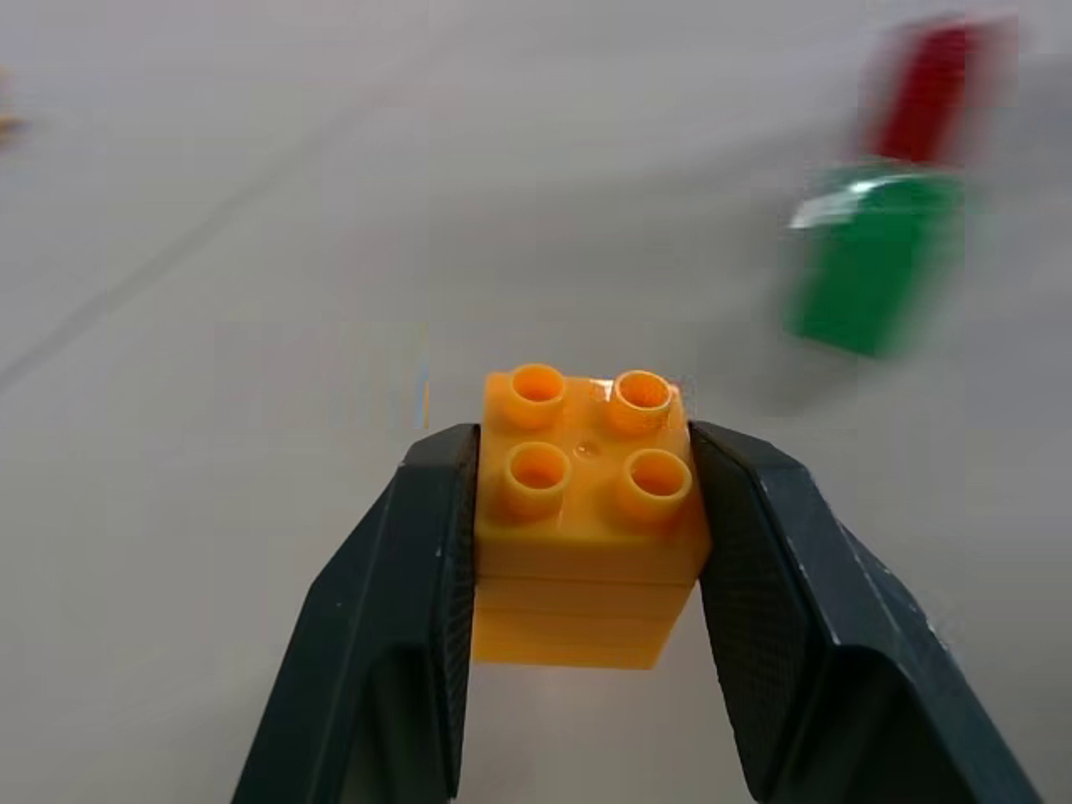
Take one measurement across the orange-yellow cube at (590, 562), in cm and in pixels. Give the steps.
Physical span ≈ 4.5 cm
Opposite edges: (585, 667), (599, 379)
Span in pixels = sqrt((599 - 585)^2 + (667 - 379)^2) = 288 px
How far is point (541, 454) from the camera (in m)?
0.089
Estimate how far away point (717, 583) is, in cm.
8.3
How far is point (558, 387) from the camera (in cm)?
9.7
